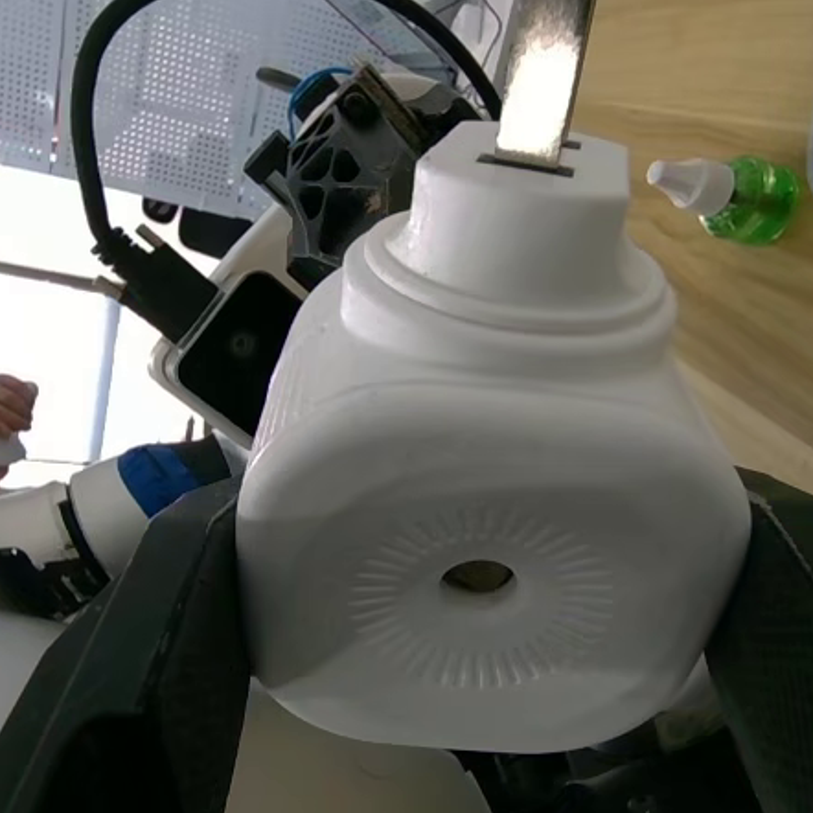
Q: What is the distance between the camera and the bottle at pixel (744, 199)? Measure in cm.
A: 37
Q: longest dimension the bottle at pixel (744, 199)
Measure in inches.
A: 3
